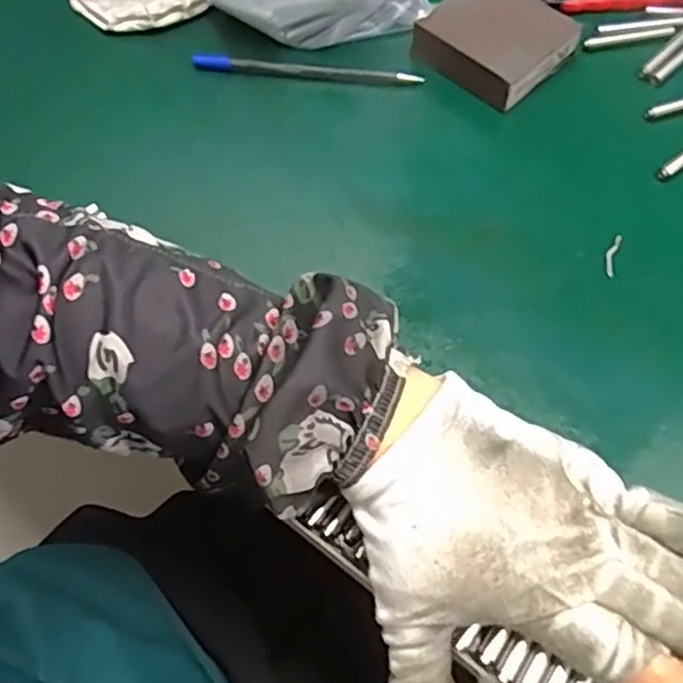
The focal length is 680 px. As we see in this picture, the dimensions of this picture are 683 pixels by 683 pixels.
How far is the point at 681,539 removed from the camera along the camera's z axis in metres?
0.279

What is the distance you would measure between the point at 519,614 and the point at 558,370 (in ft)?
0.383

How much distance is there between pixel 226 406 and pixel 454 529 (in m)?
0.092

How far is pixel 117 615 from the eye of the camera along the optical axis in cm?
40.1

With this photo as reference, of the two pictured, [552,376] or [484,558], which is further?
[552,376]

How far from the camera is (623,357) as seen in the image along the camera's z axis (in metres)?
0.322

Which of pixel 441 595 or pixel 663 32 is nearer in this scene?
pixel 441 595

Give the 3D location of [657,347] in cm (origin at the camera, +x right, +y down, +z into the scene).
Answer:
(15.0, 0.2, 32.4)

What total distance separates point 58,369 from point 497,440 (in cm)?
16.3

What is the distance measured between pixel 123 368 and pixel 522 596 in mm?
160

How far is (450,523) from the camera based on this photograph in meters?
0.250

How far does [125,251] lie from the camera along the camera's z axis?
0.240 metres

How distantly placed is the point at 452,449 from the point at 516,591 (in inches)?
2.10

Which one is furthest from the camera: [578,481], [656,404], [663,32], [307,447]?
[663,32]

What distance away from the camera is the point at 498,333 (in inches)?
13.13

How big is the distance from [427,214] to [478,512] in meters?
0.178

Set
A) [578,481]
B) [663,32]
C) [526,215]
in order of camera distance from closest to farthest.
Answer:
1. [578,481]
2. [526,215]
3. [663,32]

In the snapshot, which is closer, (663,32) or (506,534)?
(506,534)

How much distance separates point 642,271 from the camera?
1.136ft

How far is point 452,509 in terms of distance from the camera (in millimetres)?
250

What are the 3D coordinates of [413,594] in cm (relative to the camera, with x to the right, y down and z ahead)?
(2.6, 9.0, 25.1)

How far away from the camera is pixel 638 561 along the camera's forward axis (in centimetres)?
26.6

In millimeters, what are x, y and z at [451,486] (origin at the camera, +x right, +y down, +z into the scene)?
(40, 52, 252)
